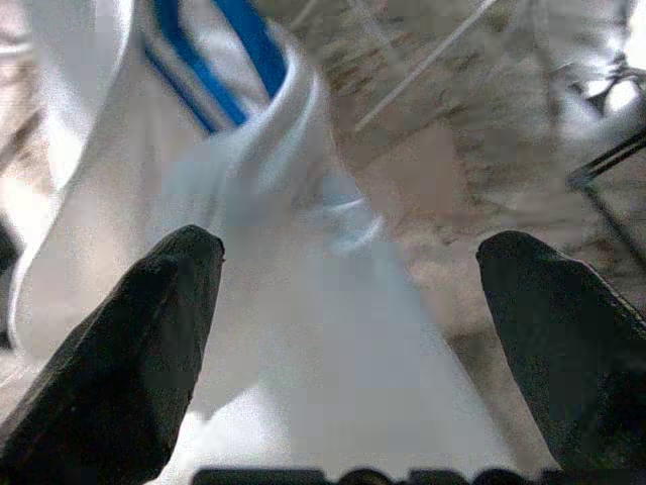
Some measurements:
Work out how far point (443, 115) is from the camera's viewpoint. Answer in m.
1.087 m
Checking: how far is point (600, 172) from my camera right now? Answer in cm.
102.1 cm
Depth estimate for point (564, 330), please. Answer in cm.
6.8 cm
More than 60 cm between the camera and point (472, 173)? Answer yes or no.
Yes
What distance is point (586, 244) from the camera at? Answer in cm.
101.7 cm
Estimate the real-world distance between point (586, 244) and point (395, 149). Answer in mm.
534 mm
